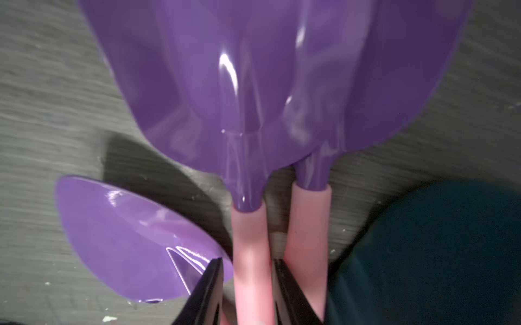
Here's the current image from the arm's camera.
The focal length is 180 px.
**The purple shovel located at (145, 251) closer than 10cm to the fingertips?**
yes

